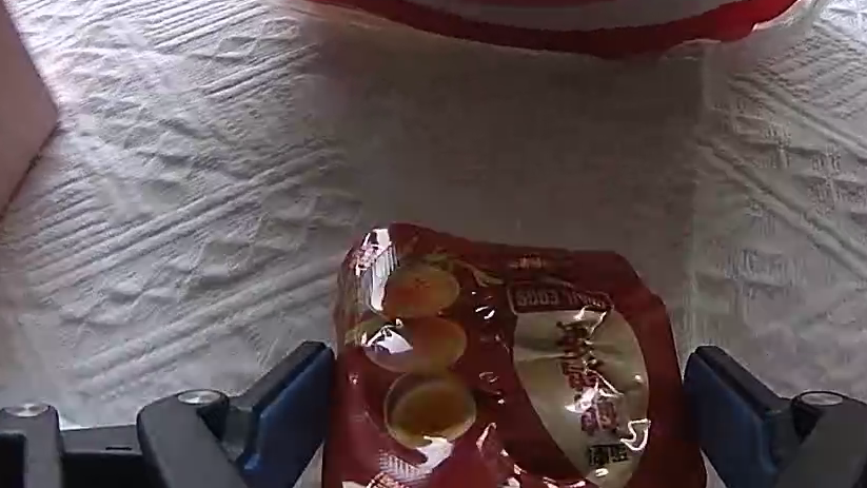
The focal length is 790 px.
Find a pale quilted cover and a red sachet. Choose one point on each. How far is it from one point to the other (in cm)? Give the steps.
Pale quilted cover: pixel (845, 210), depth: about 19.7 cm
Red sachet: pixel (506, 386), depth: about 12.7 cm
Difference across the image: about 9.4 cm
Depth difference = 19.7 - 12.7 = 7.0 cm
Distance = sqrt(difference across the image^2 + depth difference^2) = sqrt(9.4^2 + 7.0^2) = 11.7 cm
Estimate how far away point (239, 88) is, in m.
0.237
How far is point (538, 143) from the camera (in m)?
0.216
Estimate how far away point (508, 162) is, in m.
0.211
